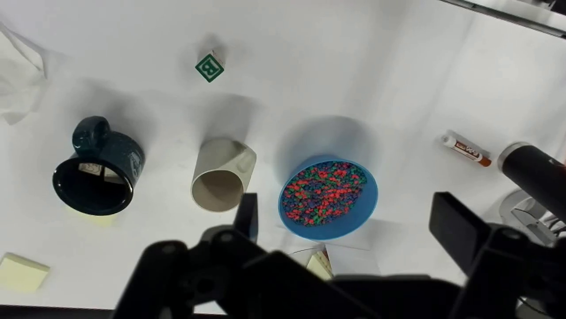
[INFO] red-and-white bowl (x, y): can't see any red-and-white bowl
